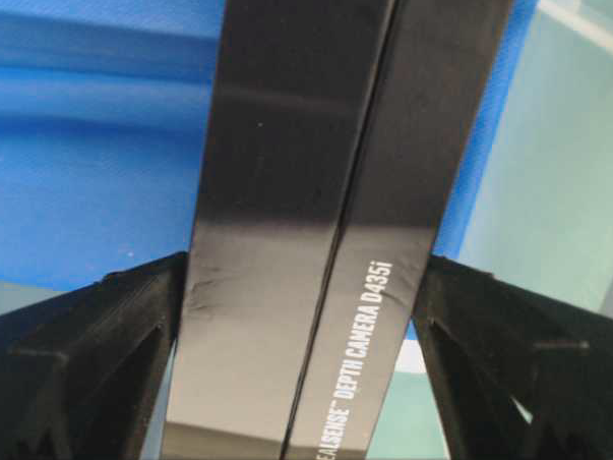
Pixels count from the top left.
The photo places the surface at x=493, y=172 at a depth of 21.4cm.
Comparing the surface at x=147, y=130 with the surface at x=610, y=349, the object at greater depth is the surface at x=147, y=130.
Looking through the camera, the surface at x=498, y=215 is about 22.1cm away.
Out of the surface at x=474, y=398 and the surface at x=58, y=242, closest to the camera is the surface at x=474, y=398.
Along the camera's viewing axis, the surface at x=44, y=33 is 19.9cm out.
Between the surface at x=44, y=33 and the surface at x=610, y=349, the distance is 18.0cm.
